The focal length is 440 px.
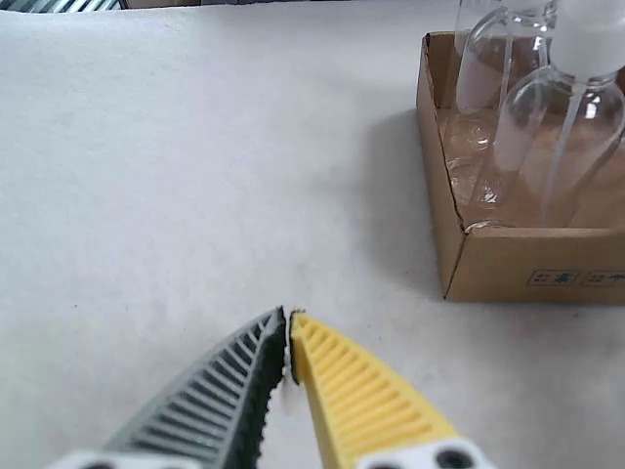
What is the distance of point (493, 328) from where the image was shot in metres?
0.193

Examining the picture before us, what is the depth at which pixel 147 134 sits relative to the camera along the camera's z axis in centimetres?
30.4

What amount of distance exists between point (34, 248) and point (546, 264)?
0.867ft

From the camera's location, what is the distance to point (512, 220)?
0.711 feet

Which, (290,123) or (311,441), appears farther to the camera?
(290,123)

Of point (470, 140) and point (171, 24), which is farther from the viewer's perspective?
point (171, 24)

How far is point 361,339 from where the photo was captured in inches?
7.78

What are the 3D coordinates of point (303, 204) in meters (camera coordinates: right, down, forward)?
(-0.006, -0.019, 0.251)

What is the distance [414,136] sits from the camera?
0.273 metres

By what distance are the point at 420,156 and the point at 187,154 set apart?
148 mm

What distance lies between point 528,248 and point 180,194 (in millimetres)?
192

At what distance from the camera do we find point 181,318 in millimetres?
216

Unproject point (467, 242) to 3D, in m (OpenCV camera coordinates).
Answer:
(0.059, 0.002, 0.170)

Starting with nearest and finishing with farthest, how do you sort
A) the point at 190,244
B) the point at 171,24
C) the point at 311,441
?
1. the point at 311,441
2. the point at 190,244
3. the point at 171,24

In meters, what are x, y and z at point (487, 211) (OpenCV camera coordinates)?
(0.088, -0.013, 0.224)

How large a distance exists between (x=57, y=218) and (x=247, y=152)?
121 mm

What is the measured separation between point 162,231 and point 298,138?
10.3 centimetres

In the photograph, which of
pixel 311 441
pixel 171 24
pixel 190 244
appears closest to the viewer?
pixel 311 441

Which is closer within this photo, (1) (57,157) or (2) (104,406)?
(2) (104,406)

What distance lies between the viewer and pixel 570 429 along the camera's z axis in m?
0.166

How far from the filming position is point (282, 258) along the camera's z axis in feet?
0.754

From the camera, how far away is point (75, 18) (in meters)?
0.422

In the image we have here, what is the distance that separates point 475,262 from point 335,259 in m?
0.071
